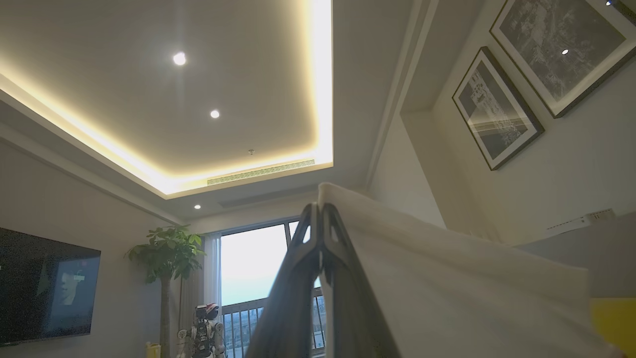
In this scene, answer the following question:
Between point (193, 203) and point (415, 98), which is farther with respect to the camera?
point (193, 203)

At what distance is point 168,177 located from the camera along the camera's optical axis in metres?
3.112

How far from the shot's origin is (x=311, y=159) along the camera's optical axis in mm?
3230

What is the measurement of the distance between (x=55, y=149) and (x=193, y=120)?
1120 millimetres

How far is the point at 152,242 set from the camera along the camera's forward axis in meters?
2.847

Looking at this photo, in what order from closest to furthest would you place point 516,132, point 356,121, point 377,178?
1. point 516,132
2. point 356,121
3. point 377,178

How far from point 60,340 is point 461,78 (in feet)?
11.698

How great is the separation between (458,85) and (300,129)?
5.049 ft

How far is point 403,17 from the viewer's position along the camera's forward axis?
5.366 ft

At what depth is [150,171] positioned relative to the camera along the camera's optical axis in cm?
294.5

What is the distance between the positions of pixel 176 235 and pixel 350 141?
7.859 feet

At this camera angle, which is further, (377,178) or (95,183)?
(377,178)

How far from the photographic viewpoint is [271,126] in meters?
2.563

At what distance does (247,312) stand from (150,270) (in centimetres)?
143.3

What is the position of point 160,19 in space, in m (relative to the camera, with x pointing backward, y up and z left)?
(-1.499, 1.089, 1.013)

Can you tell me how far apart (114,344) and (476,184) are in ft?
11.165

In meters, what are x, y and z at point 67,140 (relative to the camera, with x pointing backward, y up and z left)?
(-1.893, 0.402, 2.058)

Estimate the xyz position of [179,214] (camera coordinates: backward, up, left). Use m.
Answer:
(-3.685, -0.383, 2.124)

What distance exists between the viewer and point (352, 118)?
247.3cm

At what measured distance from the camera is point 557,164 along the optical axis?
1.069m

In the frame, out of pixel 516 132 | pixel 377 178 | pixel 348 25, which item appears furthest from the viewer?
pixel 377 178

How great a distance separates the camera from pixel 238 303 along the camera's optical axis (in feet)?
11.626

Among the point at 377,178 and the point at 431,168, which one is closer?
the point at 431,168
